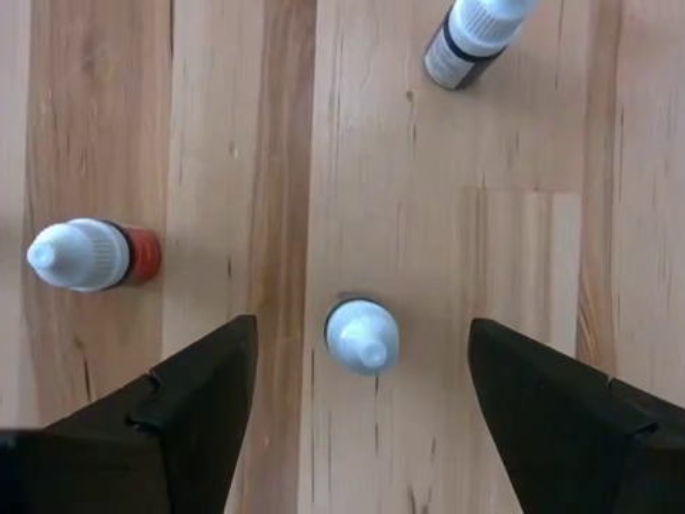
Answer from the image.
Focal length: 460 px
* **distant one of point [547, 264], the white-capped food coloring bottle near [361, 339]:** Point [547, 264]
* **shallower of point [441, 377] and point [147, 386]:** Point [147, 386]
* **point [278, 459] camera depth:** 142 millimeters
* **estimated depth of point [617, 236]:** 149 millimeters
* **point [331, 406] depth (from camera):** 143 millimeters
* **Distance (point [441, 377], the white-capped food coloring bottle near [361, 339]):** 53 millimeters
